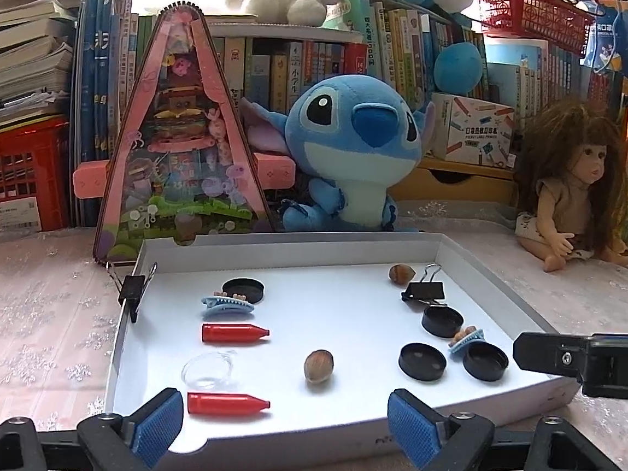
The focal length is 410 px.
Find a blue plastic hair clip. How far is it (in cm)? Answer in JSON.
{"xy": [216, 305], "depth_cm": 29.8}
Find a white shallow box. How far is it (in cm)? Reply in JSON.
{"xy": [332, 295], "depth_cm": 34.3}
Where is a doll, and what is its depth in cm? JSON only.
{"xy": [571, 160], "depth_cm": 42.4}
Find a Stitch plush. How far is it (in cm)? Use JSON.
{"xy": [350, 133], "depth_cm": 36.3}
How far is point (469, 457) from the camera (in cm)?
7.5
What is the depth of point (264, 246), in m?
0.37
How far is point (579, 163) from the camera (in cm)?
42.2
